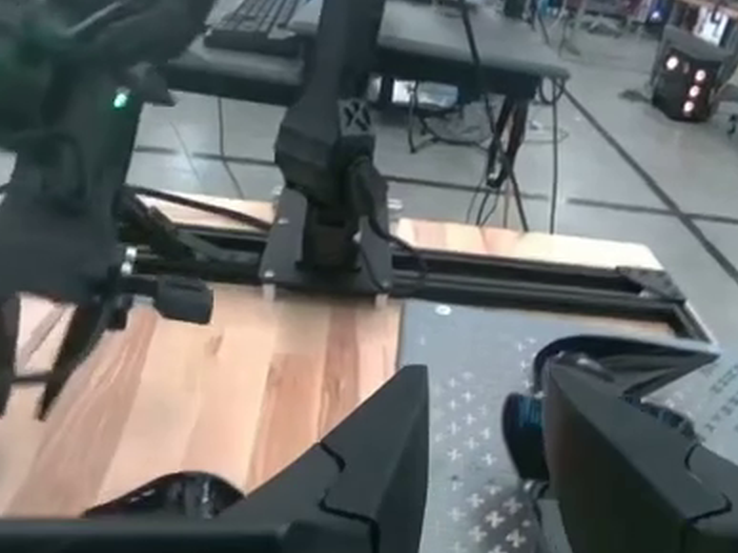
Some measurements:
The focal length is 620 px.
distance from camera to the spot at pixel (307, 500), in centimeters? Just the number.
6.2

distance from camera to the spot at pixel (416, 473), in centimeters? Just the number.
8.6

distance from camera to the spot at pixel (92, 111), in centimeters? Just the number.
36.5

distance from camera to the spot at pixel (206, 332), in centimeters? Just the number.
55.5

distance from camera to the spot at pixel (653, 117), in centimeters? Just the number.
486.2

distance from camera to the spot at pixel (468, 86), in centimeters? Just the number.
110.1

